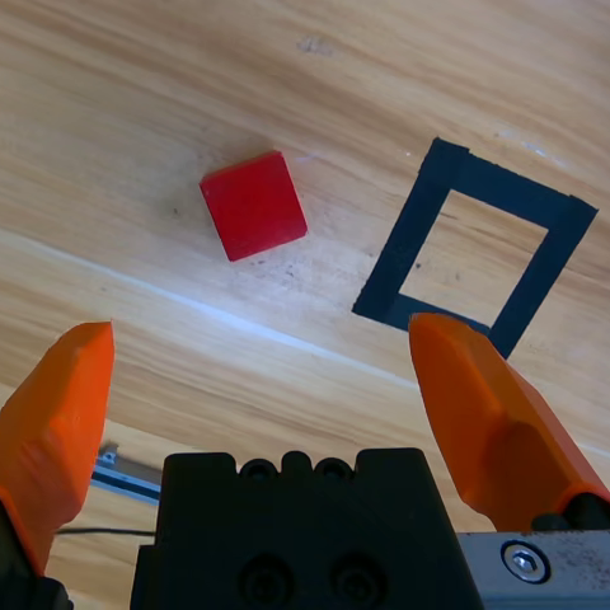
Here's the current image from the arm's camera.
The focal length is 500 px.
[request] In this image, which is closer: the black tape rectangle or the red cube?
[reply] red cube
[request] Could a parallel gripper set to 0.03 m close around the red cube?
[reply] no
